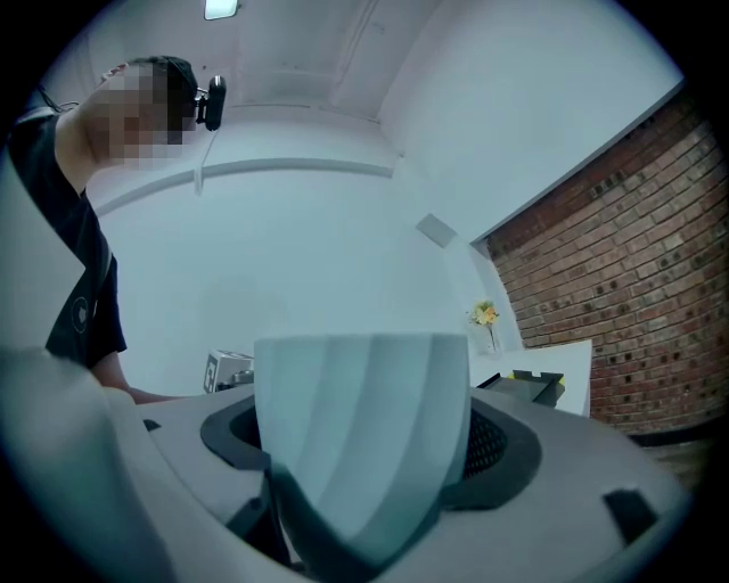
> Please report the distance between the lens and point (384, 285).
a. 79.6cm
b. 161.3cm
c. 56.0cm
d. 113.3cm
a
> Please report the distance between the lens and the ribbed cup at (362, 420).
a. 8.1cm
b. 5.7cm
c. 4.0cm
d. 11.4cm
b
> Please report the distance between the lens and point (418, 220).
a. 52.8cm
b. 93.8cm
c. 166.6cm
b
